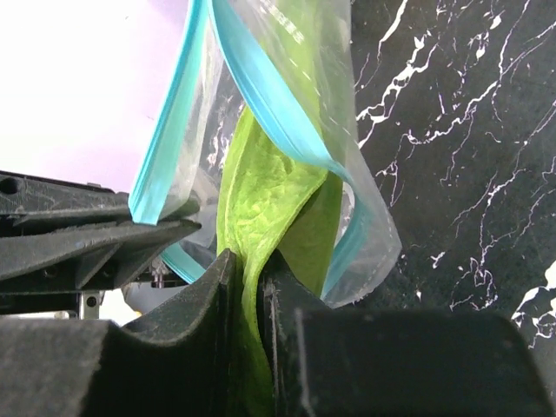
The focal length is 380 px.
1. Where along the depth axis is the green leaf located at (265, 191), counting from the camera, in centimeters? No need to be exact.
14 centimeters
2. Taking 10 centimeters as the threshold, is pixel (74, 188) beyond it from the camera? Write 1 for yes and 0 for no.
1
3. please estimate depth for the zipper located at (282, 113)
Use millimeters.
149 millimeters
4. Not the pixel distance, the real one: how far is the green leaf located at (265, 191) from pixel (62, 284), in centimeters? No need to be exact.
12 centimeters
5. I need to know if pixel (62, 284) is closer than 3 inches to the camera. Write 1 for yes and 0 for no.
0
